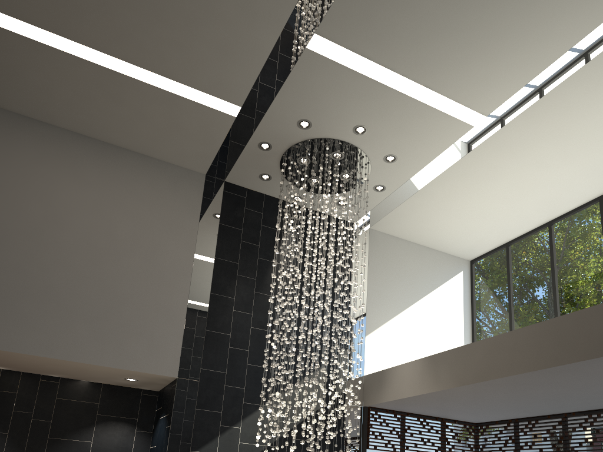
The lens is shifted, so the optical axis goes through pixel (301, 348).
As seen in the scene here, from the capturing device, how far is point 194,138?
686 centimetres

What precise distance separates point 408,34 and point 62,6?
3.47 meters

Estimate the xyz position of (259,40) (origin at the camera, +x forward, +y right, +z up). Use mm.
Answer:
(5291, -439, 3201)

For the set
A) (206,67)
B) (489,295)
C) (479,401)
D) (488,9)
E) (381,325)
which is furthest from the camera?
(489,295)

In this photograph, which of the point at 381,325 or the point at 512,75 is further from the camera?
the point at 381,325

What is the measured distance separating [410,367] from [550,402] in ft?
6.05

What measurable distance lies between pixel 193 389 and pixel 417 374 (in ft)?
9.98

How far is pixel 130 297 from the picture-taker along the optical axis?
6755 mm

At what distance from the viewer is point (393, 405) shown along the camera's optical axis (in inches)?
304

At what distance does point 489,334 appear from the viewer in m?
9.00

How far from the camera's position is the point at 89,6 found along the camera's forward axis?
505 cm

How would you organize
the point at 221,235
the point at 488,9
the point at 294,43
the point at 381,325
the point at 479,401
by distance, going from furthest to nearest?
the point at 381,325 → the point at 221,235 → the point at 479,401 → the point at 294,43 → the point at 488,9

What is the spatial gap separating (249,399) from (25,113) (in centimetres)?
478

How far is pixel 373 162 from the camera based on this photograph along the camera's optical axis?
710 cm

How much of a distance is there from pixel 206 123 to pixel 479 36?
3357 mm

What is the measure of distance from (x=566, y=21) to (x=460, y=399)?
4.33 metres

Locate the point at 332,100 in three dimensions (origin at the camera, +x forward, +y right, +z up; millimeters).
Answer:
(6032, 367, 2936)

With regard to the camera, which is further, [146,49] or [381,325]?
[381,325]

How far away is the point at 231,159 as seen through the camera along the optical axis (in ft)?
23.8

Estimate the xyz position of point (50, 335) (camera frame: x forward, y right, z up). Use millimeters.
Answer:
(6227, -3080, 156)

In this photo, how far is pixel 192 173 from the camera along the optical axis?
7554mm

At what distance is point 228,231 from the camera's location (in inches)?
300

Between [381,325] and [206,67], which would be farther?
[381,325]
